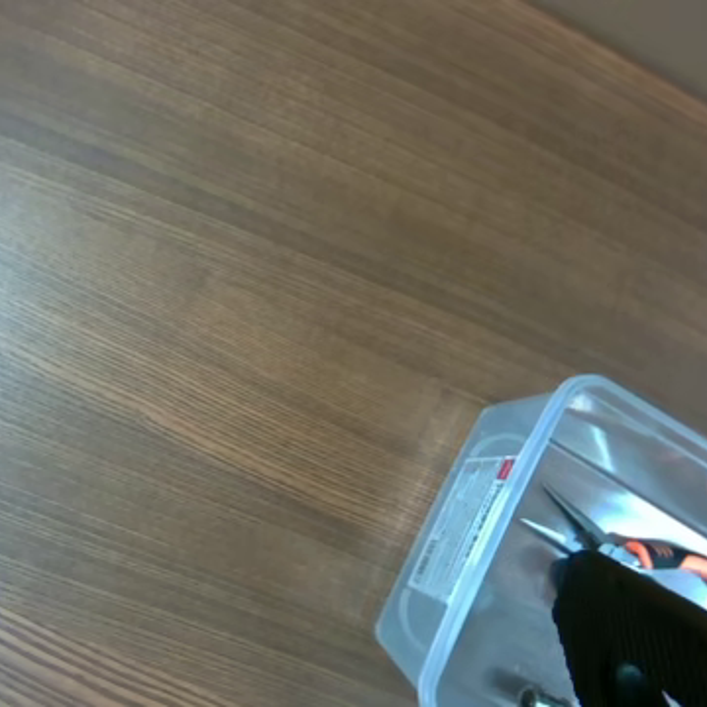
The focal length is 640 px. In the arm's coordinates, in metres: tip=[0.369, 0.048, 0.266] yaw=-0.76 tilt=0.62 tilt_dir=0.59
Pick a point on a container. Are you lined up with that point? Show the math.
Container: at (474, 533)
Going straight down, the gripper lands at: (185, 484)
Error right in the picture ≈ 0.137 m
Error up in the picture ≈ -0.019 m
Picture right, in the arm's axes = (cos(yaw), sin(yaw)) = (cos(-0.76), sin(-0.76)) = (0.725, -0.689)
Picture up, in the arm's axes = (-sin(yaw), cos(yaw)) = (0.689, 0.725)
Move = error right × picture right + error up × picture up = 0.137 × (0.725, -0.689) + (-0.019) × (0.689, 0.725) = (0.086, -0.108) m
Goal = tip + move = (0.369, 0.048) + (0.086, -0.108) = (0.455, -0.060) m
Distance to move = √(0.086² + (-0.108)²) = 0.138 m
Lined up (within 0.02 m)? 0.138 ≥ 0.02, so no
